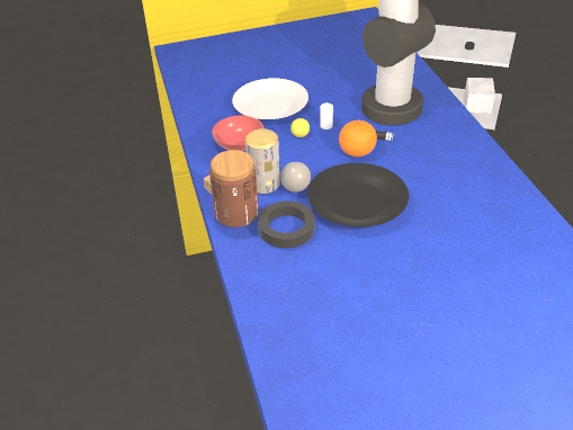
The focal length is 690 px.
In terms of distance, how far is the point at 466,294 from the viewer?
121.1cm

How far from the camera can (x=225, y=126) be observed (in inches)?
62.25

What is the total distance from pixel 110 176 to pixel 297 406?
2.006 metres

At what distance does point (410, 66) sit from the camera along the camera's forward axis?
153.8cm

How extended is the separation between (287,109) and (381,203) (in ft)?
1.296

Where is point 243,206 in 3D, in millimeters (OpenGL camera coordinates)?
(-82, 16, -1315)

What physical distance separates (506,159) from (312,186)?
421 millimetres

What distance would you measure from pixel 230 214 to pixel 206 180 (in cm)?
13.4

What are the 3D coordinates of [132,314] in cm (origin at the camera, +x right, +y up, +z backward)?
(-52.1, -33.6, -227.5)

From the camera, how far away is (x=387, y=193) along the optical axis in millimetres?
1409

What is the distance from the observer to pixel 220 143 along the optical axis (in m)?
1.513

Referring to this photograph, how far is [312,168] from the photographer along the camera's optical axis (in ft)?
4.883

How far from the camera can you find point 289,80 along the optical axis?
5.643ft

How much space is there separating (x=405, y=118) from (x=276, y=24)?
0.605 m

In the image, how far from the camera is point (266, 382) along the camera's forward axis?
1.080m

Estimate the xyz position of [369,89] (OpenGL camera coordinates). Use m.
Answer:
(0.195, 0.296, -1.650)

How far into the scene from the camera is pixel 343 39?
6.264 feet
